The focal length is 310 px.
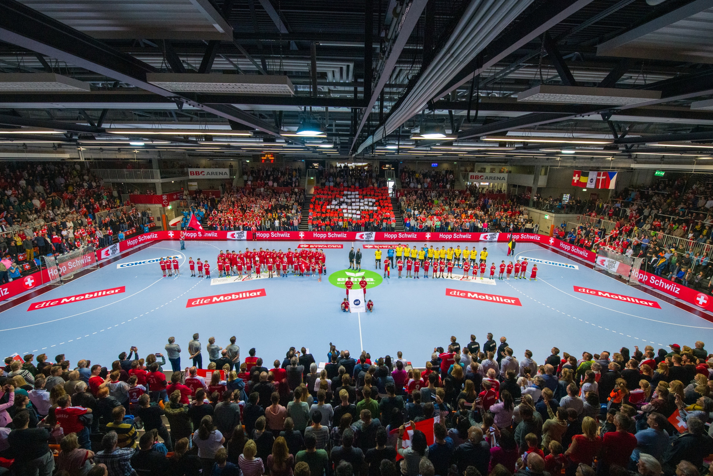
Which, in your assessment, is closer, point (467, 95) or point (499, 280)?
point (467, 95)

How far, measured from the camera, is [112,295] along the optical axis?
13367 millimetres

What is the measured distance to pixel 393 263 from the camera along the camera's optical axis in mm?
18172

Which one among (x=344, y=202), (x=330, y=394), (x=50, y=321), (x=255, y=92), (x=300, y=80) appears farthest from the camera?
(x=344, y=202)

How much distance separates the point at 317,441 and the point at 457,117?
1077cm

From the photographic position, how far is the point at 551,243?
77.4ft

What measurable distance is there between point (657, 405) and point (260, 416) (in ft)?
19.8

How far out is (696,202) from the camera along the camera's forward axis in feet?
66.9

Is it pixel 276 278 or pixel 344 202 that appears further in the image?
pixel 344 202

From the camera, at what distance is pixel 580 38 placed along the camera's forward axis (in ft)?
15.8

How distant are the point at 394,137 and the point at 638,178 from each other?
83.6 ft

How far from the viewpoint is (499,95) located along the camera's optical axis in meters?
8.07

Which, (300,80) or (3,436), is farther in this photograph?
(300,80)

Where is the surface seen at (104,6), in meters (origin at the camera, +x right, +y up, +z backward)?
(-2.35, 2.15, -2.93)

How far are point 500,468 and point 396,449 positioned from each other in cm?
176

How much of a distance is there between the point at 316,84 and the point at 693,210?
2639cm

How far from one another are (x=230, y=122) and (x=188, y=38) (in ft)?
16.0

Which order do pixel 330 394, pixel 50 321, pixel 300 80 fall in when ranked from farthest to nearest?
pixel 50 321, pixel 300 80, pixel 330 394

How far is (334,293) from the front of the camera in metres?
14.0

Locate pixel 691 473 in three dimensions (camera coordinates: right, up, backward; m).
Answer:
(3.34, -2.34, -3.12)

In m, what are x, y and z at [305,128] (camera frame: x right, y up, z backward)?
(-1.11, 2.36, -6.80)

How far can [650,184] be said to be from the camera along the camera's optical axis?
83.8ft

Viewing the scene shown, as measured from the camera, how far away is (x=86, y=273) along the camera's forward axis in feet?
52.6
